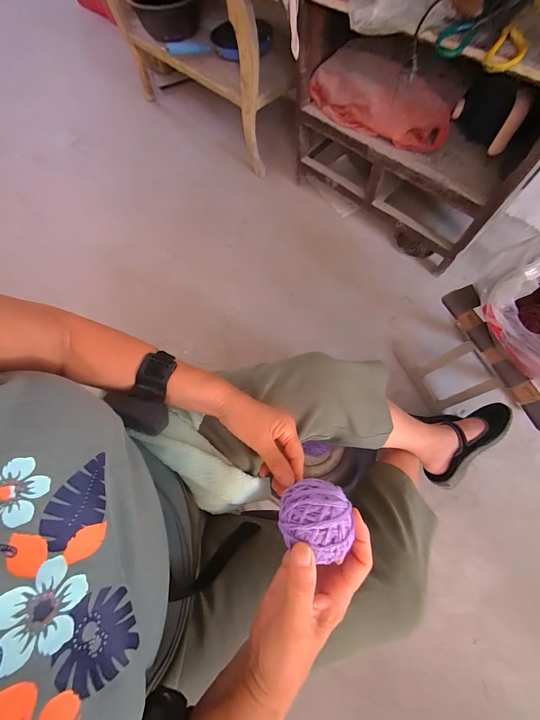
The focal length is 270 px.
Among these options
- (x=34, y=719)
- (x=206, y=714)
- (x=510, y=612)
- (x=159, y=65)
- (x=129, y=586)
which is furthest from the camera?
(x=159, y=65)

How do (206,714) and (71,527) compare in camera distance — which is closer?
(71,527)

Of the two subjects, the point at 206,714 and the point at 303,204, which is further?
the point at 303,204

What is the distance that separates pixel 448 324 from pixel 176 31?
155.0 cm

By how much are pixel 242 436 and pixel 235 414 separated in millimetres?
27

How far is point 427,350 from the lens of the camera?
83.1cm

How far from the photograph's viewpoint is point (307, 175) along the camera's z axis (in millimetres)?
1005

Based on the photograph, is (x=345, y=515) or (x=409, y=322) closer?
(x=345, y=515)

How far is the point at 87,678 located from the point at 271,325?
82.4 cm

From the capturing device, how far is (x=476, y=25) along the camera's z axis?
49.6cm

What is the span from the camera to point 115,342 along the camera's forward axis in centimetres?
30.4

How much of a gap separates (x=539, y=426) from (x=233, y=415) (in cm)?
53.7

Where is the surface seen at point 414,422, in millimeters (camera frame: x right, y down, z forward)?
(295, 128, 543)

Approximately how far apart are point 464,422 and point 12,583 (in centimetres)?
73.9

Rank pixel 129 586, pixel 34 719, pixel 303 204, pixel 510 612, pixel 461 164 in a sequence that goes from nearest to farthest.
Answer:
pixel 34 719 → pixel 129 586 → pixel 510 612 → pixel 461 164 → pixel 303 204

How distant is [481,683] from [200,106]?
2177 mm

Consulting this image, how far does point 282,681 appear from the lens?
20.1 centimetres

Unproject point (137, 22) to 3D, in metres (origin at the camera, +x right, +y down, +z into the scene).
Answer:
(-0.529, -1.351, 1.069)

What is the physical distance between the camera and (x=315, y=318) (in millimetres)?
917

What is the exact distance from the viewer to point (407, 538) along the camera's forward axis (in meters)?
0.370

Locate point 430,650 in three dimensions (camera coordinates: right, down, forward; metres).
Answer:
(0.367, 0.665, 0.611)

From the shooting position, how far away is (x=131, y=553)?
0.203m

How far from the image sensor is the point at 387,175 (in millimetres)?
813
